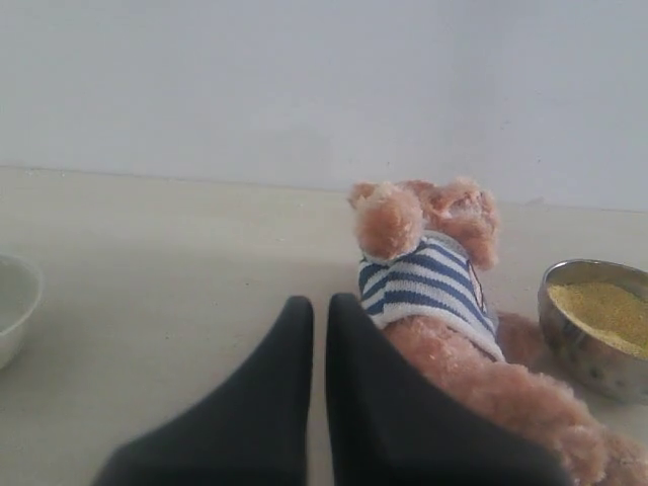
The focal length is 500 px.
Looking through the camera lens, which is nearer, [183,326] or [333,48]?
[183,326]

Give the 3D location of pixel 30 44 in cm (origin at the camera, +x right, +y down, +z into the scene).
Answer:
(-36.7, -22.3, 63.5)

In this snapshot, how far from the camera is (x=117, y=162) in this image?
717 mm

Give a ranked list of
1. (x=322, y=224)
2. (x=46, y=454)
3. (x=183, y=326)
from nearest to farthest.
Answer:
1. (x=46, y=454)
2. (x=183, y=326)
3. (x=322, y=224)

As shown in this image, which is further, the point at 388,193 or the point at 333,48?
the point at 333,48

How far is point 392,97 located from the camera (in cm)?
68.5

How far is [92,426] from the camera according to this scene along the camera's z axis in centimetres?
33.6

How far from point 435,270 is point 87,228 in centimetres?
41.2

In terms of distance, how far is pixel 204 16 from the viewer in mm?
626

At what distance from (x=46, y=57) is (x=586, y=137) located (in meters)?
0.74

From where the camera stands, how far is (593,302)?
45.3 centimetres

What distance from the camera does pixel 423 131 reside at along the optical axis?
711mm

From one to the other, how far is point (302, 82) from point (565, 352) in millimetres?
453

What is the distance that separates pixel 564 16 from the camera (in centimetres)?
64.3

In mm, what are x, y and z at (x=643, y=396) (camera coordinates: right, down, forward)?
(242, 133, 379)

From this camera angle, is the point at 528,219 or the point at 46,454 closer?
the point at 46,454

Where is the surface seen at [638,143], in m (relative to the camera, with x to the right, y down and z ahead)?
(0.460, -0.113, 0.733)

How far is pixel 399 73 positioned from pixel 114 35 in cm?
36.8

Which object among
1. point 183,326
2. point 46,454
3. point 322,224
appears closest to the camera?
point 46,454

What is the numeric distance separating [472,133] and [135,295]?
0.50 metres

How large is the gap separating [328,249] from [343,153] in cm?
19.2

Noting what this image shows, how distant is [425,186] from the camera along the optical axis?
44.9cm

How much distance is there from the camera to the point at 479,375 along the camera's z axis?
0.922 ft
